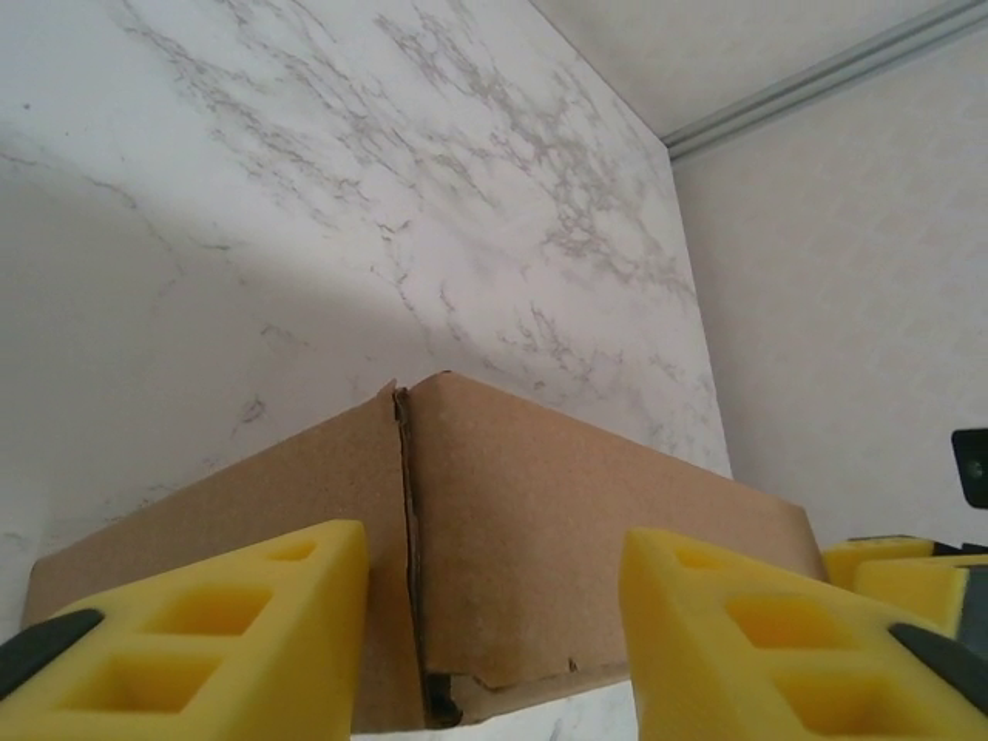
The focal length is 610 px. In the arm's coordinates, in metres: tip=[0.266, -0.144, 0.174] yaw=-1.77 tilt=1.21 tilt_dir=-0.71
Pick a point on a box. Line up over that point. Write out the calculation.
Box: pixel (496, 502)
Where the gripper would land: (485, 557)
Error right in the picture ≈ 0.005 m
Error up in the picture ≈ 0.010 m
Picture right, in the arm's axes = (cos(yaw), sin(yaw)) = (cos(-1.77), sin(-1.77)) = (-0.198, -0.980)
Picture up, in the arm's axes = (-sin(yaw), cos(yaw)) = (0.980, -0.198)
Move = error right * picture right + error up * picture up = 0.005 * (-0.198, -0.980) + 0.010 * (0.980, -0.198) = (0.009, -0.007) m
Target = tip + move = (0.266, -0.144) + (0.009, -0.007) = (0.275, -0.151) m
Length of the move = sqrt(0.009^2 + (-0.007)^2) = 0.011 m
Lined up before the move (within 0.02 m)? 0.011 < 0.02, so yes
